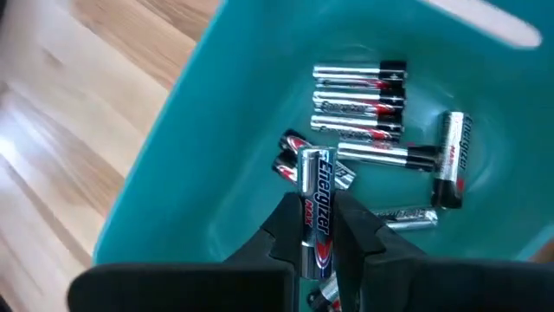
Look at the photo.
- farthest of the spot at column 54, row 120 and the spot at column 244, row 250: spot at column 54, row 120
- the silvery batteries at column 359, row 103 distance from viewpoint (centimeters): 15.8
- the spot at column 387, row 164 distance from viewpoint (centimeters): 15.7
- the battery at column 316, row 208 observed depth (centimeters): 10.2
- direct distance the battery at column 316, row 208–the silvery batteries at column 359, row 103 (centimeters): 8.1
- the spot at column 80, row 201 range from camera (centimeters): 28.0
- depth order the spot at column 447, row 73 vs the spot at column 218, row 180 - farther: spot at column 218, row 180
